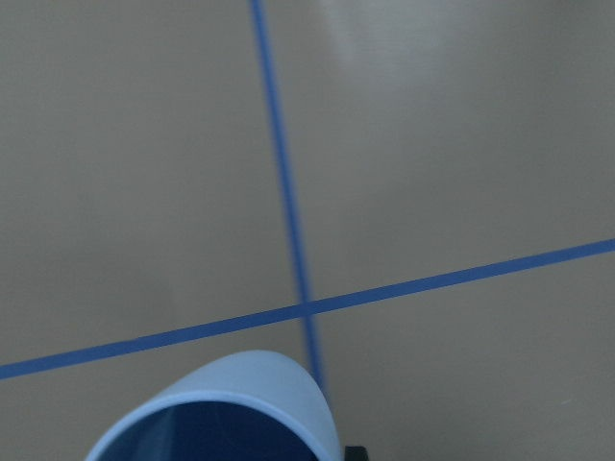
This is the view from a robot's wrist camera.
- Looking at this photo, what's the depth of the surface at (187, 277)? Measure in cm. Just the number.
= 35.1
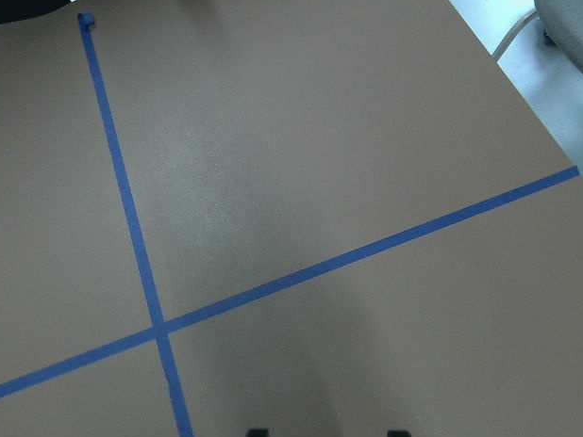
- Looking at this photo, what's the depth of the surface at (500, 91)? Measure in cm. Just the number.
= 43.7
